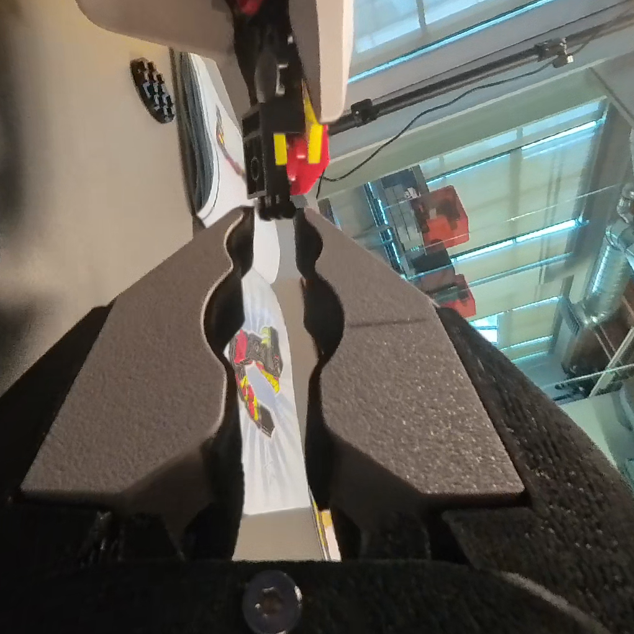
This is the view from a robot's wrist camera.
The surface at (373, 197) appears at a camera distance of 439 cm.
Of the surface at (546, 161) and the surface at (387, 425), the lower depth value goes to the surface at (387, 425).
From where the picture was taken, the surface at (582, 20) is about 321 cm away.
Depth-wise, of the surface at (190, 344) and the surface at (291, 548), the nearer is the surface at (190, 344).
The range from the camera to the surface at (608, 578) is 6 cm.
In the real scene, the surface at (190, 344) and the surface at (291, 548) are separated by 19 cm, point to point.
